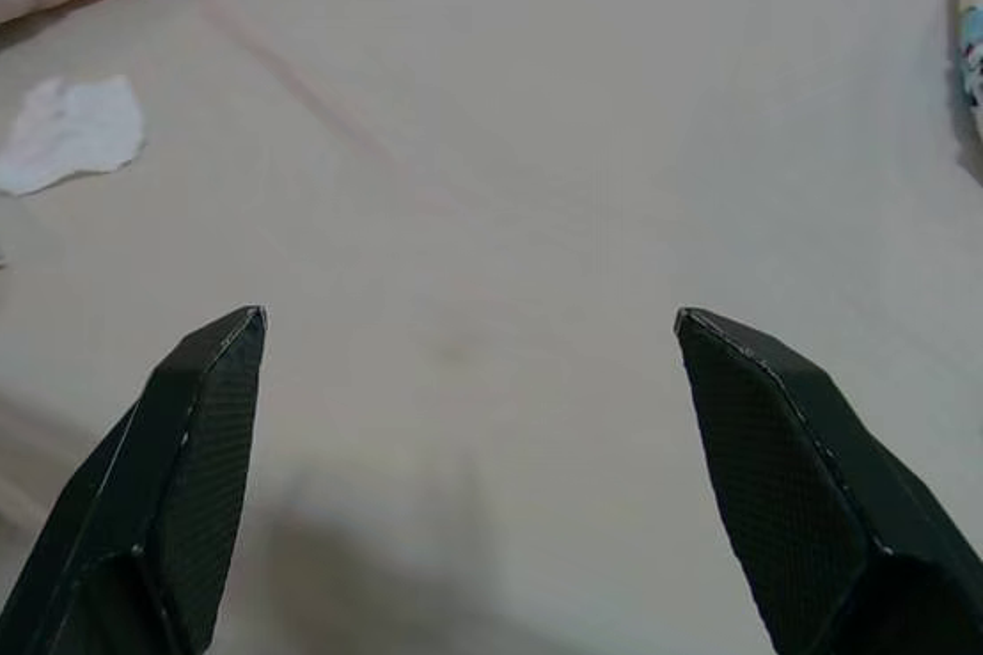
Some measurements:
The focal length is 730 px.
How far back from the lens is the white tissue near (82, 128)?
490 millimetres
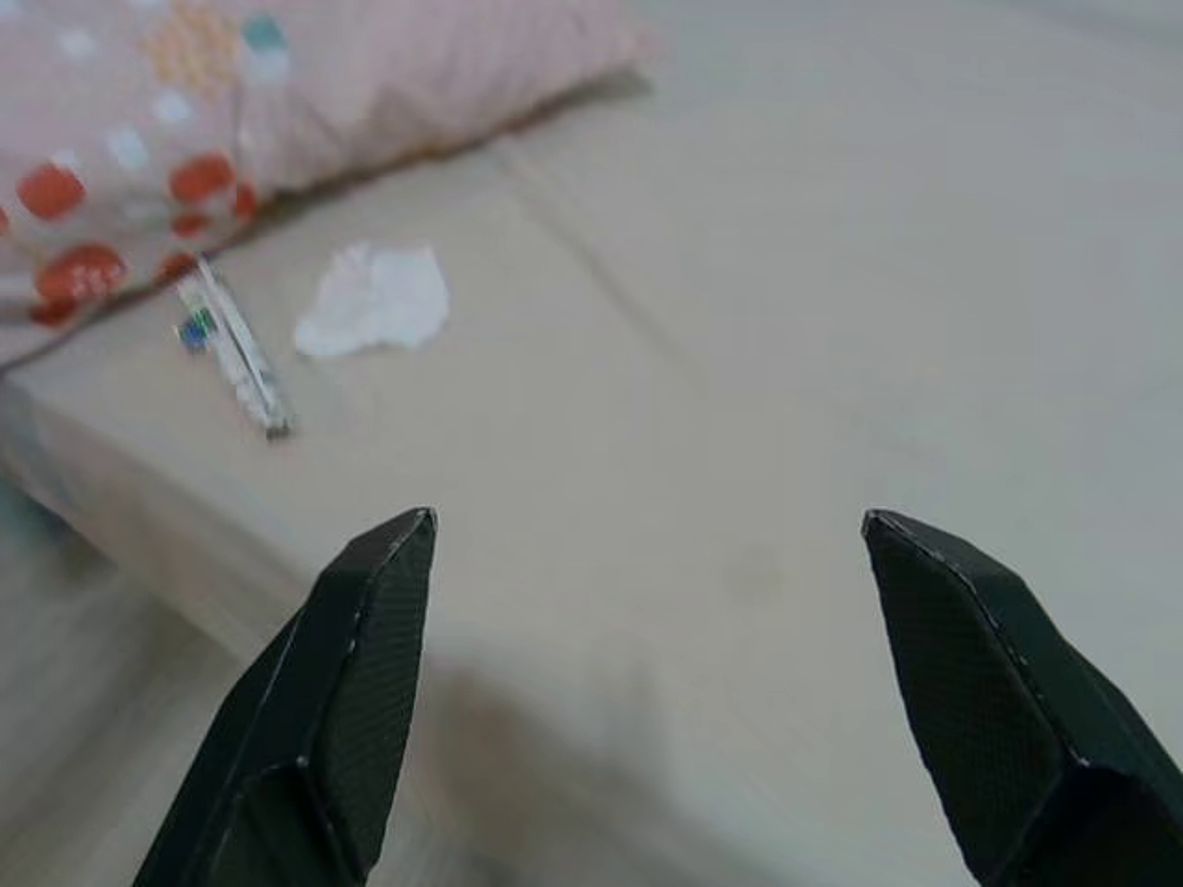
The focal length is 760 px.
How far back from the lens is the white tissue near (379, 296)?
499 millimetres
